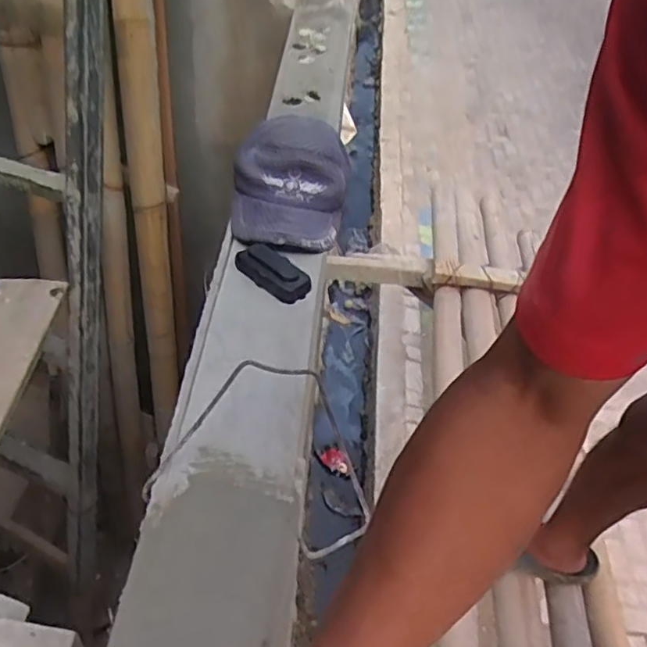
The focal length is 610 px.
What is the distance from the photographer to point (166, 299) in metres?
1.789

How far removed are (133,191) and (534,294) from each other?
1418mm

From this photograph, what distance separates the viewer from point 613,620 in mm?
982

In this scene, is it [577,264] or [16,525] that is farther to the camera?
[16,525]

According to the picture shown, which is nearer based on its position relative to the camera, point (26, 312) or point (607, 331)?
point (607, 331)

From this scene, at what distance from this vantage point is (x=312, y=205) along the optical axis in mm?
862

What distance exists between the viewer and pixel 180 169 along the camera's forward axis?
5.080 ft

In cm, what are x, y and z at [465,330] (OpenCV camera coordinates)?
(34.4, 1.9, 151.6)

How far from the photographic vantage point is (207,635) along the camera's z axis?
1.614 ft

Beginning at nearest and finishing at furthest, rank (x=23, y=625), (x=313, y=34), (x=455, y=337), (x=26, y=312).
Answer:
(x=23, y=625)
(x=26, y=312)
(x=313, y=34)
(x=455, y=337)

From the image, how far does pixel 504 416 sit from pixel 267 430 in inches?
13.16

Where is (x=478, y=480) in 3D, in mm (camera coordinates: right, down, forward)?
(85, 87, 340)

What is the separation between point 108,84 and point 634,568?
254.2cm

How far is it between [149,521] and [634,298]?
44.9 centimetres

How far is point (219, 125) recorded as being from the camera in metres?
1.634

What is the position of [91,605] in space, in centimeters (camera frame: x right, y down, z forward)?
(-81.0, 98.8, 206.0)

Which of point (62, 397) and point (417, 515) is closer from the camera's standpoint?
point (417, 515)

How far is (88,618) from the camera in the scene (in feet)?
6.709

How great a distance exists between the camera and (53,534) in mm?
1999

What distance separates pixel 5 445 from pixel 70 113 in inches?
34.82

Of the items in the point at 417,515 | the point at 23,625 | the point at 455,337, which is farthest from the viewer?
the point at 455,337

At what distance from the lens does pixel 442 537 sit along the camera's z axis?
1.102ft

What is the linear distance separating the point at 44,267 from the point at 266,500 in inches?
63.61
